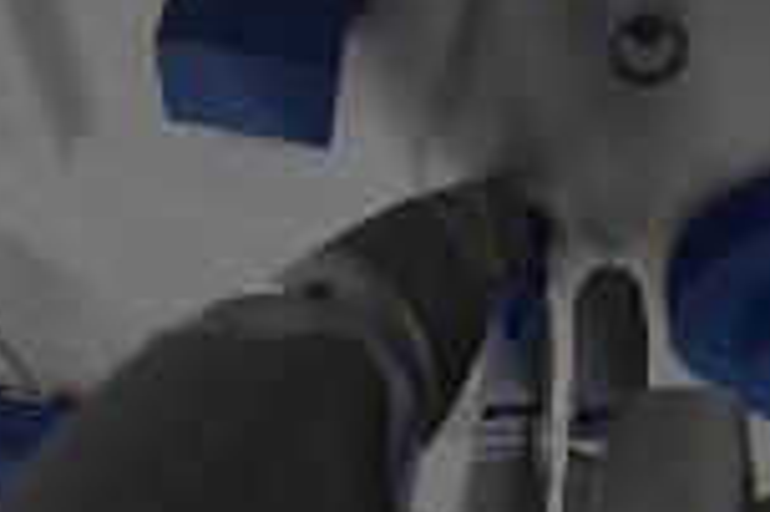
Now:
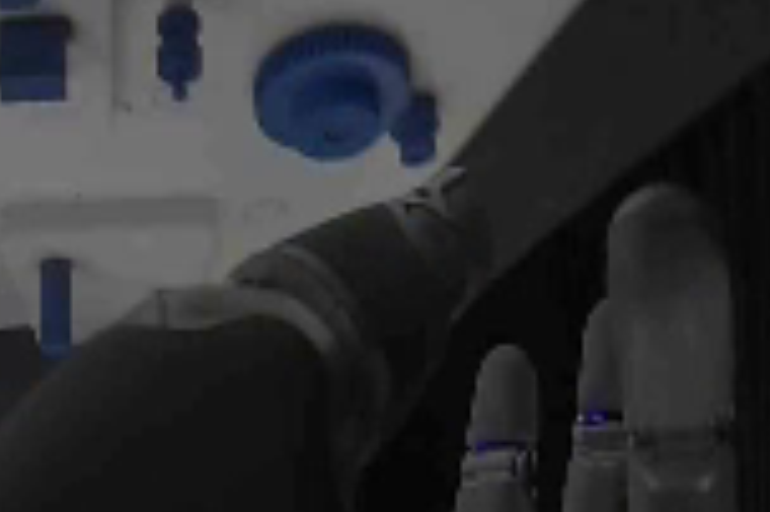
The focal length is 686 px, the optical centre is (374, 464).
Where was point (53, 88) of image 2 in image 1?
[302, 108]
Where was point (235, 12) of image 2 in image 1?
[727, 76]
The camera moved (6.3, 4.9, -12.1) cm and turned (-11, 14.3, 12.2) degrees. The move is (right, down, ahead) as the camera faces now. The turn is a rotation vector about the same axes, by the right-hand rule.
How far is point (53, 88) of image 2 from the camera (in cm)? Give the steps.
In image 1: (302, 108)
Lens distortion: too large to triangulate
Depth by eye ≈ 18.3 cm
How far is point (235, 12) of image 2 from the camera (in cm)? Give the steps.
In image 1: (727, 76)
Lens distortion: too large to triangulate
Depth by eye ≈ 20.5 cm
